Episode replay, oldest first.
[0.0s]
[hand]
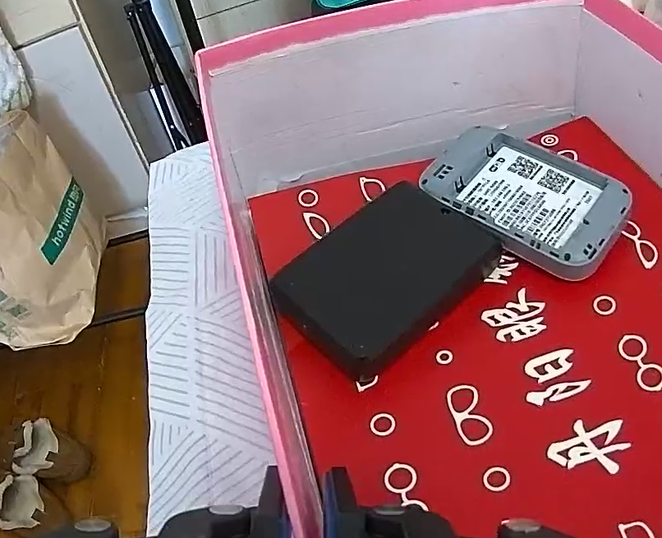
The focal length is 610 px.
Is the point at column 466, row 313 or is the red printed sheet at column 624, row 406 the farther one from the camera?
point at column 466, row 313
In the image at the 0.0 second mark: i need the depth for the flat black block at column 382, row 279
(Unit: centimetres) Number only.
25.7
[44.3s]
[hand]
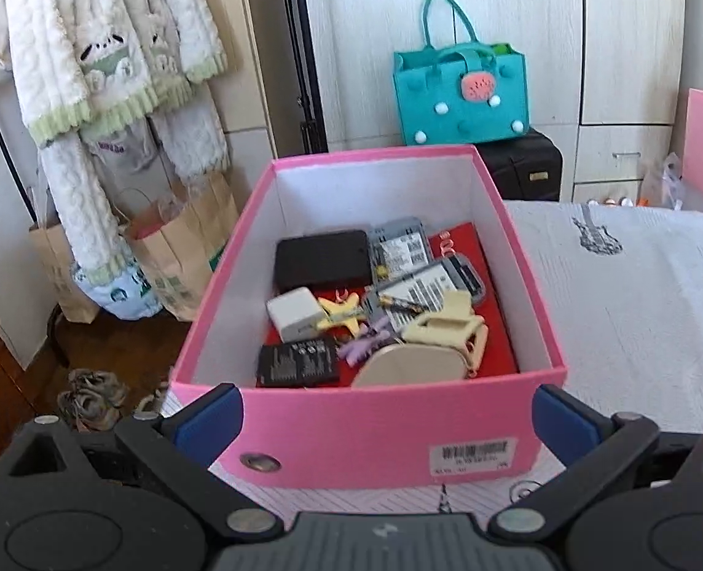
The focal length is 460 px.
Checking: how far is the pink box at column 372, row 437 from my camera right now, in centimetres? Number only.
23.2
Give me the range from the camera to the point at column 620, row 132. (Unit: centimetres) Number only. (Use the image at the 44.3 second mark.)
111.4
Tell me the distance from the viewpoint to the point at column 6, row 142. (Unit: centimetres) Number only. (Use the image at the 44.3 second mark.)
104.9
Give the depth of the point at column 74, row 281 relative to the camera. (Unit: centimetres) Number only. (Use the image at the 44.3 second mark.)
118.7
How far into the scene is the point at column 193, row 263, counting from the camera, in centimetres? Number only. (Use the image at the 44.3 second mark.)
110.6
